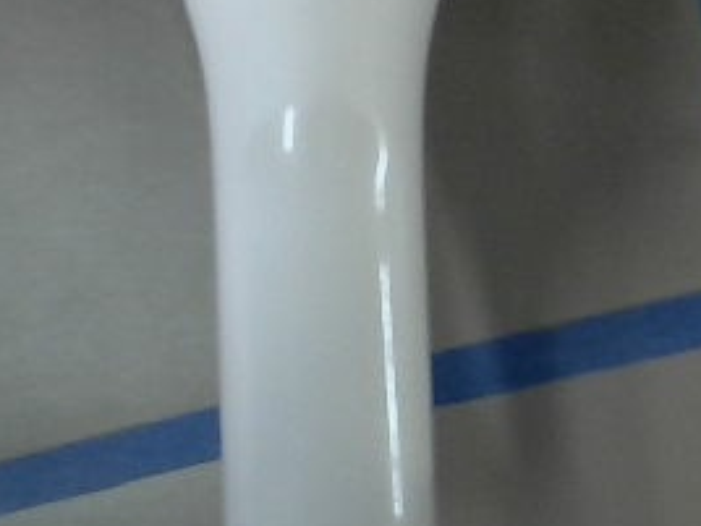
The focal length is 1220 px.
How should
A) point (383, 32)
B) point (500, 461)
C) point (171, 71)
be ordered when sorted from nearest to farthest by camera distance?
point (383, 32)
point (171, 71)
point (500, 461)

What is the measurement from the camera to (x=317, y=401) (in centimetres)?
12.9

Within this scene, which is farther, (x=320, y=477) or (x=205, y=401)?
(x=205, y=401)

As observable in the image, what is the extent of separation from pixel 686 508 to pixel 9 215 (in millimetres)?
126

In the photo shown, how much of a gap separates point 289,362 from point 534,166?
8.2 cm

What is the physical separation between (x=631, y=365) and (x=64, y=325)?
9.6cm

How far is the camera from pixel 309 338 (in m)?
0.13

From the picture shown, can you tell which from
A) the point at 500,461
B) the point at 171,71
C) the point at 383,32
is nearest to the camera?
the point at 383,32

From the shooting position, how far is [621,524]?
21.9 cm

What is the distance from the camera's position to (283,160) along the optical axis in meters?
0.13

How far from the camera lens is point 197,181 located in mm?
197

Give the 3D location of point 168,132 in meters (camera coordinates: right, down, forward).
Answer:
(-0.029, -0.021, 0.194)

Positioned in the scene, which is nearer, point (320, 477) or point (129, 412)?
point (320, 477)

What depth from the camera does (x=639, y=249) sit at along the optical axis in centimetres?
20.3

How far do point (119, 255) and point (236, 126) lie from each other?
77mm

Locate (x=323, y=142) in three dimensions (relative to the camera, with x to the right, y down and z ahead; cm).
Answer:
(-0.3, -1.3, 12.7)

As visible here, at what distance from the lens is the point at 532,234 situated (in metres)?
0.20

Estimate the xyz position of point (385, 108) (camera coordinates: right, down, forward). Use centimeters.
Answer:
(0.4, -1.6, 12.8)

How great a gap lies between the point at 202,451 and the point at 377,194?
0.10m

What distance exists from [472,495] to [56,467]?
0.07 metres

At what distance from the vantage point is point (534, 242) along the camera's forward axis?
0.20 m

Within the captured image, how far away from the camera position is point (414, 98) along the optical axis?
13.1 centimetres
